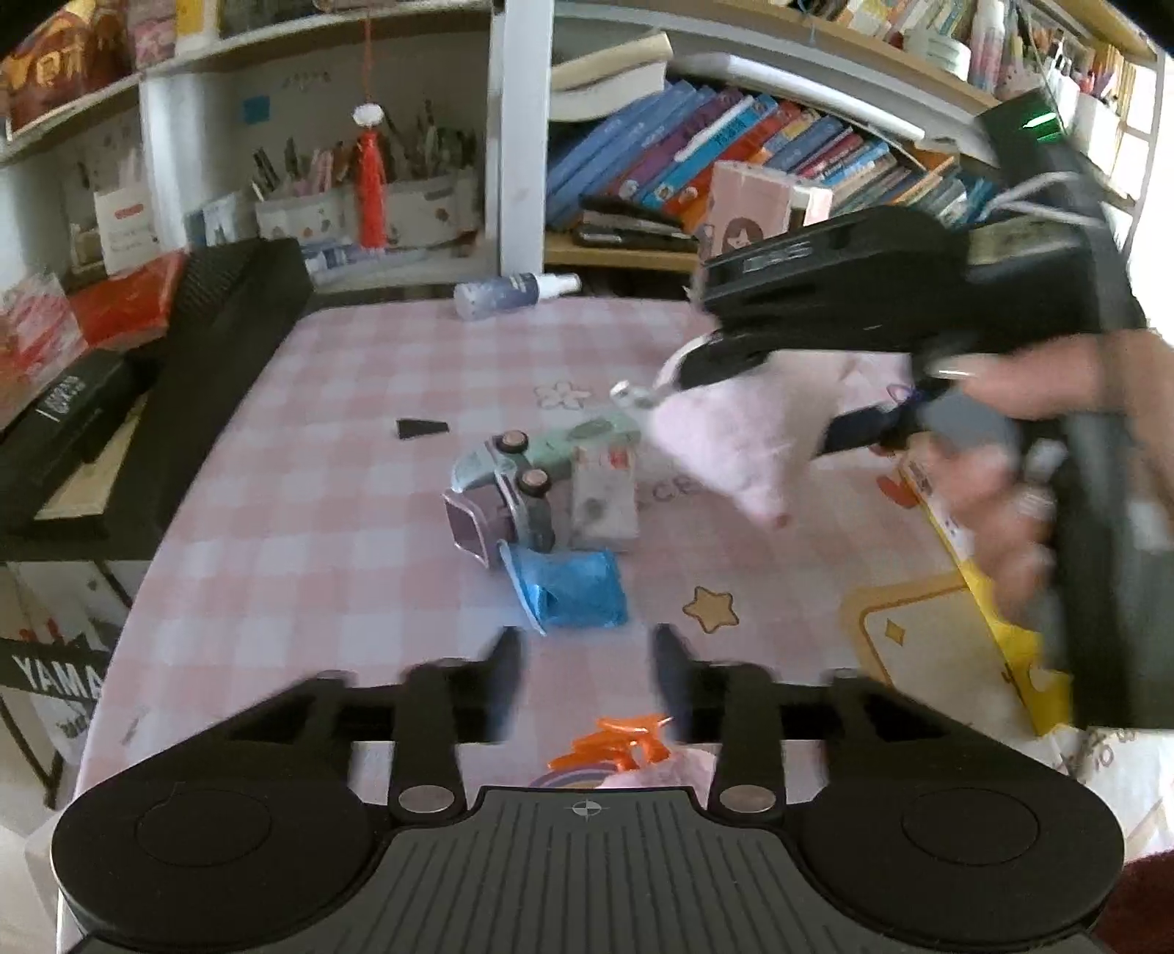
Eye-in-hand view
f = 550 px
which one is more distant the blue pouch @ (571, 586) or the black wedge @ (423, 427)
black wedge
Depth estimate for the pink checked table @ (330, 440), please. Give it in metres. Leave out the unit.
0.313
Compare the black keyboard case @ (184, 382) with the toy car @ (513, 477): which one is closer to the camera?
toy car
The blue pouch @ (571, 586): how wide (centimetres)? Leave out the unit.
4.4
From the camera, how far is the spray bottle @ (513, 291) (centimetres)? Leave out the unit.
44.5
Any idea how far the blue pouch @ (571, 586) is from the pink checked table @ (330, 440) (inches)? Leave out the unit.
7.7
